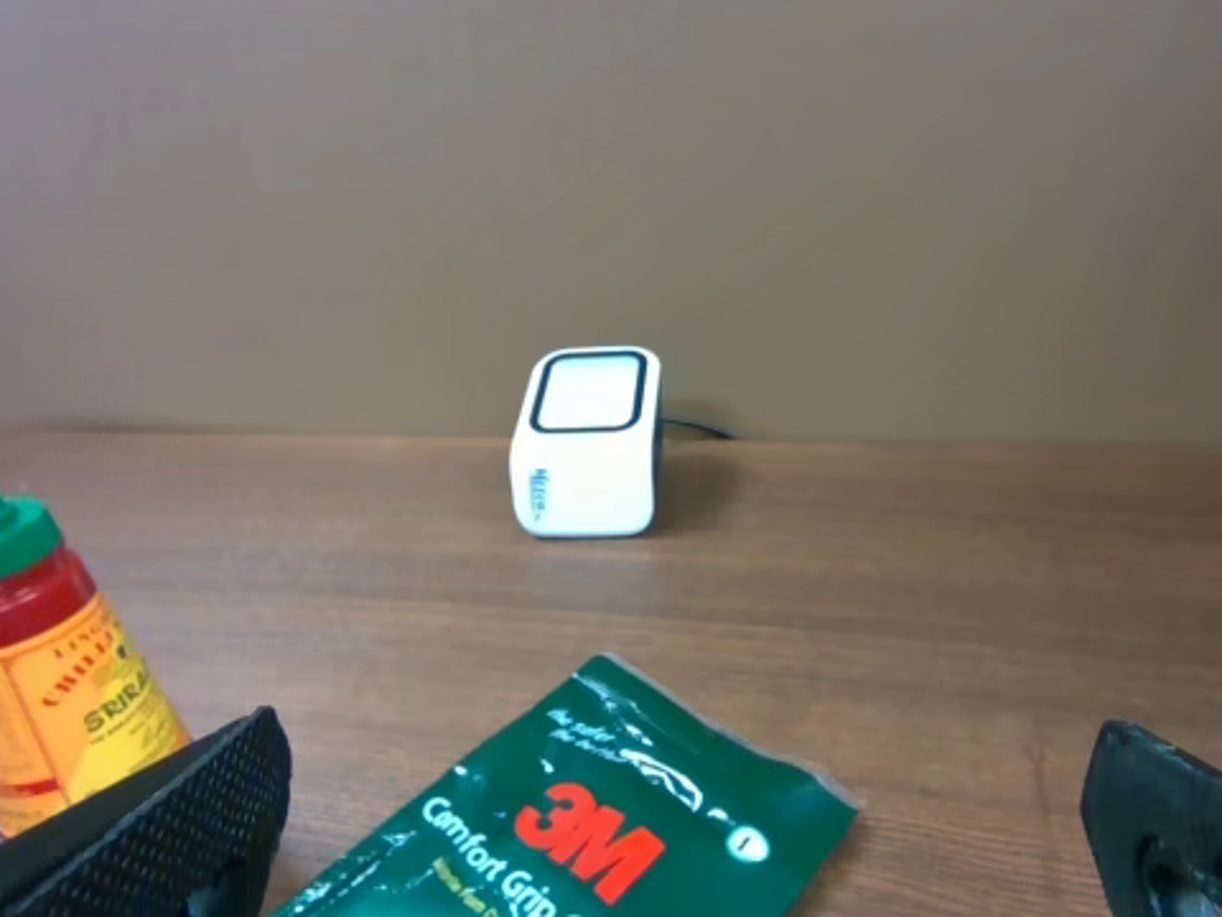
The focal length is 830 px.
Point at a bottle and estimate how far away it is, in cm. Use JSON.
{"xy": [59, 704], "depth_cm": 25.6}
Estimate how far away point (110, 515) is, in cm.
60.4
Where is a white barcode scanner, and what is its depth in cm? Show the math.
Position in the image: (584, 457)
Edge pixels: (512, 441), (658, 441)
Size in the image = 658 - 512 = 146 px
Actual size: about 9.2 cm
Distance from the camera = focal length * actual size / size in the image = 830 * 9.2 / 146 = 52.3 cm
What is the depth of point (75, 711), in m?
0.259
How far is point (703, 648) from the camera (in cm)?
41.4
